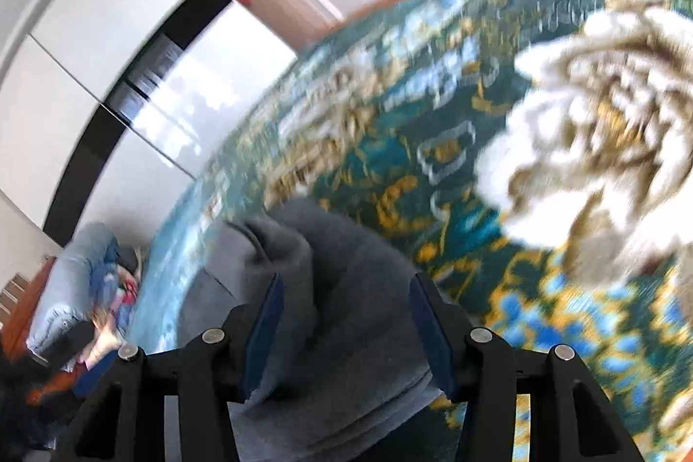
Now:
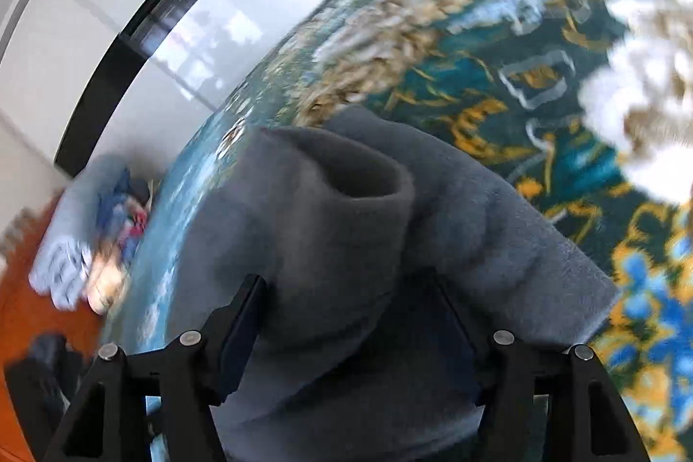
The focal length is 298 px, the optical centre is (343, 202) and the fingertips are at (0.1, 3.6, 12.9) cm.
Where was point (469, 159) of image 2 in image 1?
[370, 236]
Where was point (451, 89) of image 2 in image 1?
[379, 168]
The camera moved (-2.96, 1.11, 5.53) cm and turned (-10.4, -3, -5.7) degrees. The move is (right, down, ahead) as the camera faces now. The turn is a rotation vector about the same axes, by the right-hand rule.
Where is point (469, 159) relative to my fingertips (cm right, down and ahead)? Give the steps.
Match in image 1: (370, 236)
Lens distortion: too large to triangulate
Estimated depth ≈ 12.3 cm
Right of the camera ≈ 5.6 cm
Down from the camera ≈ -1.9 cm
From the fingertips = (right, down, depth) - fingertips = (5.6, -1.9, 12.3) - (0.1, 3.6, 12.9) = (5.5, -5.5, -0.6) cm
Would the fingertips close on that exact spot? no
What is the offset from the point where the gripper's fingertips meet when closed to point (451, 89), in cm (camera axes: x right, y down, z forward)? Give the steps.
Match in image 1: (379, 168)
Lens distortion: too large to triangulate
Estimated depth ≈ 20.4 cm
Right of the camera ≈ 8.1 cm
Down from the camera ≈ -8.6 cm
From the fingertips = (right, down, depth) - fingertips = (8.1, -8.6, 20.4) - (0.1, 3.6, 12.9) = (8.0, -12.2, 7.5) cm
Would the fingertips close on that exact spot? no
